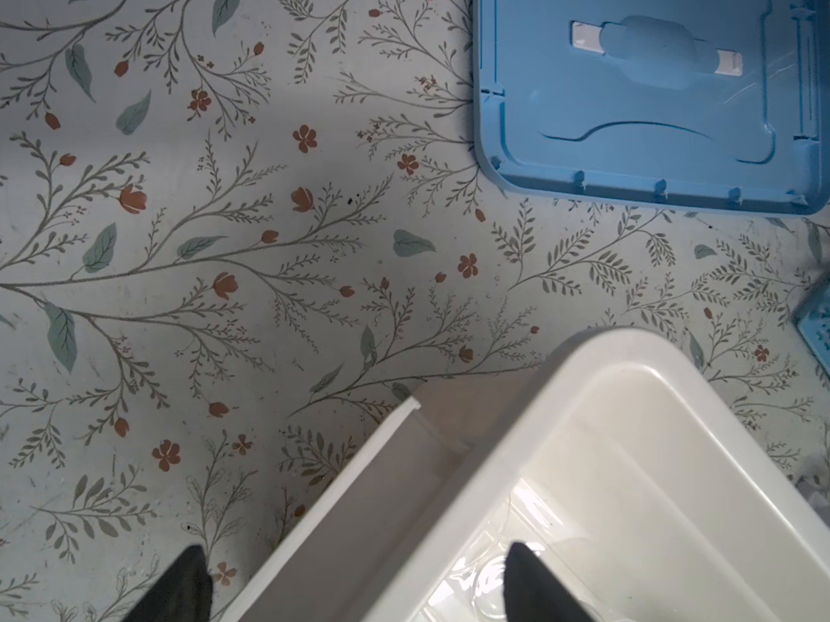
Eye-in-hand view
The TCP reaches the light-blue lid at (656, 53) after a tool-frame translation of 9.9 inches right, 4.5 inches up and 13.5 inches forward.
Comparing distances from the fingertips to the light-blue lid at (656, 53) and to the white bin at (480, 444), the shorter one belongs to the white bin.
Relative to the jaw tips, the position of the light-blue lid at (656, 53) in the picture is higher.
